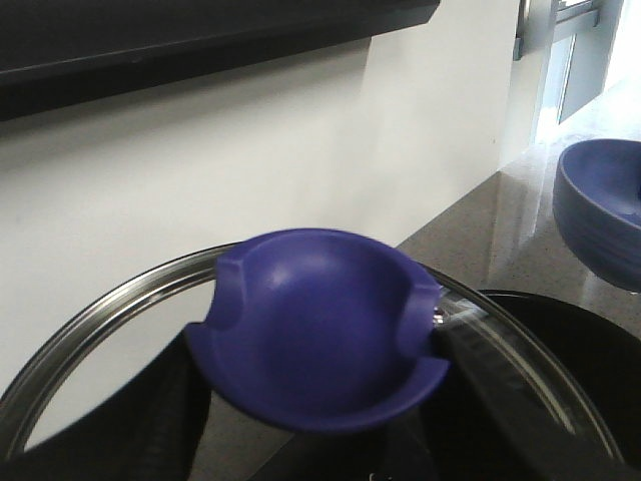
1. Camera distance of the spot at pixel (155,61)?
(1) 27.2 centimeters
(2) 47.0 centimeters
(1)
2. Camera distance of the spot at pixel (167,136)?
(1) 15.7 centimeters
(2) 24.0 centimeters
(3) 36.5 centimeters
(3)
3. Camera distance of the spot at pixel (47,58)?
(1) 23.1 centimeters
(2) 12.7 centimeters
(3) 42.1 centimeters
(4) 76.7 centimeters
(1)
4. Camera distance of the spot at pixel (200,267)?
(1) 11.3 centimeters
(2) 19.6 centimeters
(2)
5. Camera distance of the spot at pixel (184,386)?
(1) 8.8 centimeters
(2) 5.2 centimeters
(1)
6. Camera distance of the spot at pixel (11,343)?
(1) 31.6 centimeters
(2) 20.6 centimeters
(1)
